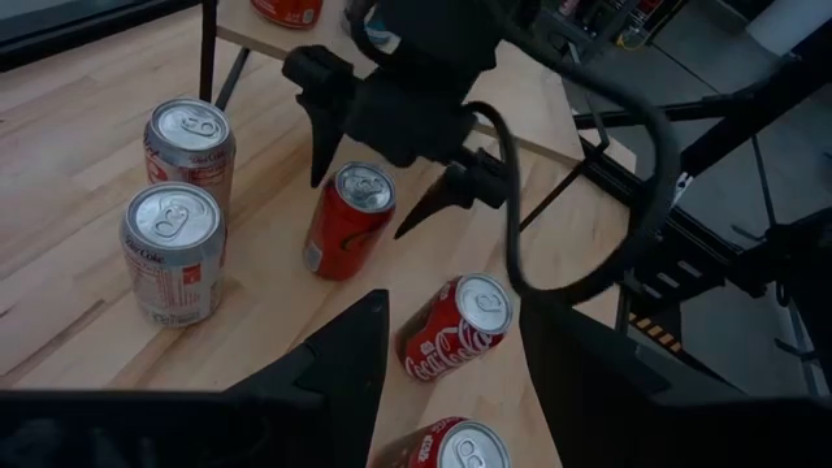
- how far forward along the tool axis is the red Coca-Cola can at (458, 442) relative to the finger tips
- I'd say 4.5 in.
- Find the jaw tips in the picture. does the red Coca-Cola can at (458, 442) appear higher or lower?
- The red Coca-Cola can at (458, 442) is lower in the picture.
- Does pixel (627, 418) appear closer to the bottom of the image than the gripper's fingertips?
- Yes.
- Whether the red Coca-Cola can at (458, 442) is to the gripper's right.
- Yes.
